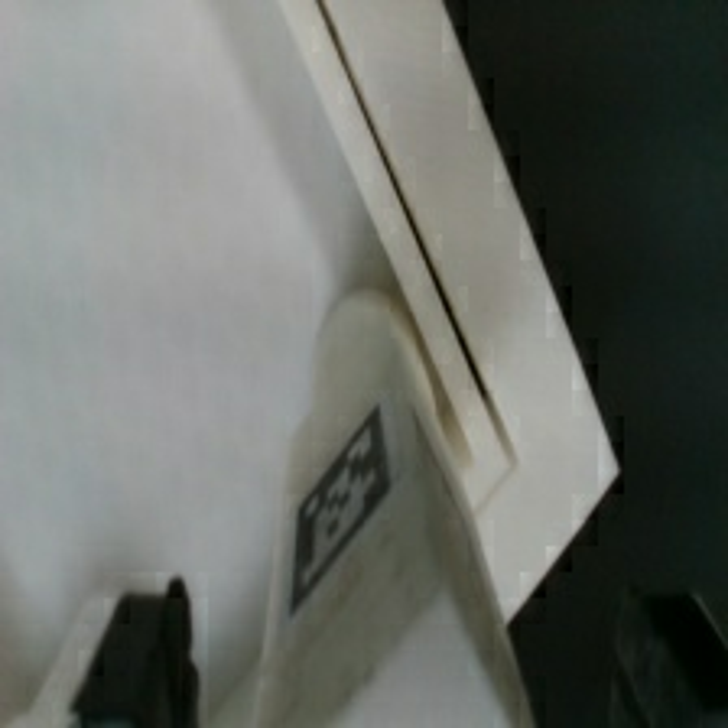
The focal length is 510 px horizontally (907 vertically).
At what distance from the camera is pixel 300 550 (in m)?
0.09

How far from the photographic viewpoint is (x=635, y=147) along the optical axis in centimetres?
15.2

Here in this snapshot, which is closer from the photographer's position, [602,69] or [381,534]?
[381,534]

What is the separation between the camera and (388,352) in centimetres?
11.7

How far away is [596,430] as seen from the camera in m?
0.14

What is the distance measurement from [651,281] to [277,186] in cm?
11.5

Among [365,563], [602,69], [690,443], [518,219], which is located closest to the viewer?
[365,563]

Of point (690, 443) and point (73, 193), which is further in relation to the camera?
point (690, 443)

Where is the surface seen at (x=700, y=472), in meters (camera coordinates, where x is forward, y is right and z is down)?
(0.172, 0.111, 0.022)

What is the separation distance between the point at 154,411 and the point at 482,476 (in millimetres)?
95

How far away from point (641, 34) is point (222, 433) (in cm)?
13.8

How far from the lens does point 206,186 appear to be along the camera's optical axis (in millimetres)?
142

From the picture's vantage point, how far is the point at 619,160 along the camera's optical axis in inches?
5.98

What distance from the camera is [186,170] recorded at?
0.461 ft

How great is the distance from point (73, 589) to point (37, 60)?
87 millimetres

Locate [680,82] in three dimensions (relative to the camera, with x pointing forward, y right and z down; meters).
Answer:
(0.150, 0.091, -0.045)

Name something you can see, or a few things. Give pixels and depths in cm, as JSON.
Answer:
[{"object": "leg", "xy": [391, 537], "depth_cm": 7.4}]

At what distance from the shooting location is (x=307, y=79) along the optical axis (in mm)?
139
